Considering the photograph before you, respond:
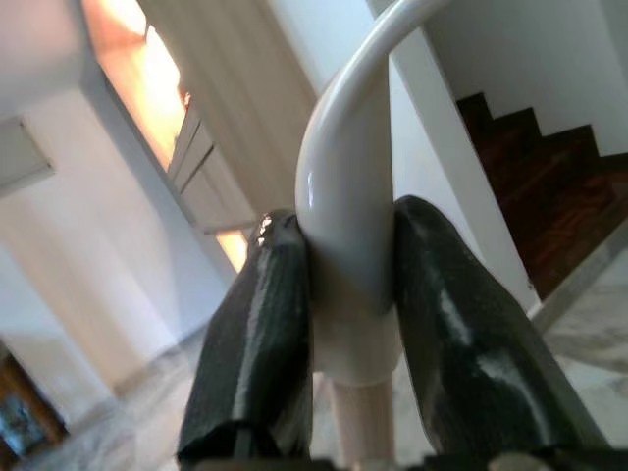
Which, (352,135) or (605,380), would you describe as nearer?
(352,135)

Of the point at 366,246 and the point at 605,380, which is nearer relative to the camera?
the point at 366,246

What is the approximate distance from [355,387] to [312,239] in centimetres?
4.4

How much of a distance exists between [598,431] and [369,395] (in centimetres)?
4.9

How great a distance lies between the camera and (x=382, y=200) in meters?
0.08

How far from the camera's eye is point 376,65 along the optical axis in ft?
0.23

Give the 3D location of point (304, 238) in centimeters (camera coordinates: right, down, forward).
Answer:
(-0.2, 0.2, 8.1)

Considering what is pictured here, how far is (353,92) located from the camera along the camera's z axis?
69mm

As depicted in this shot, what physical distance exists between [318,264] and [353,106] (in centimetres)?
3.2

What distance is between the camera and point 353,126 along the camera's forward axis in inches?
2.83

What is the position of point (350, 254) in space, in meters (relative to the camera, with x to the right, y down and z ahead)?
(0.007, 0.005, 0.081)

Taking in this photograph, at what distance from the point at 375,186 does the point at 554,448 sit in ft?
0.18

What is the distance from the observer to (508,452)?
2.74 inches

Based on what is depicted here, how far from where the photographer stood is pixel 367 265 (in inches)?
3.24

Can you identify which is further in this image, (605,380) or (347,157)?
(605,380)

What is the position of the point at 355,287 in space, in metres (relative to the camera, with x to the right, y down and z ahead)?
(0.009, 0.013, 0.084)

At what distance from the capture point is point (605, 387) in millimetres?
977

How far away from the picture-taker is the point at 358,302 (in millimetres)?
86

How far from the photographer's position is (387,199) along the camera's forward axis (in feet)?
0.27

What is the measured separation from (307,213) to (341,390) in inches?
2.03
